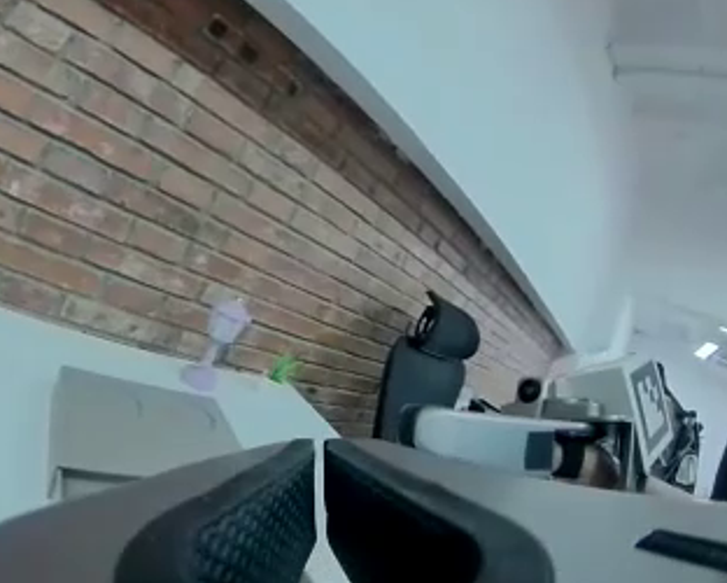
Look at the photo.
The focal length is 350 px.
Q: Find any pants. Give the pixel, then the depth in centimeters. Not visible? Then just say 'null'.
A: null
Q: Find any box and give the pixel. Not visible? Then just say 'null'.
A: x=131, y=427
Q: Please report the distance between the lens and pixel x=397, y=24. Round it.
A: 61 cm
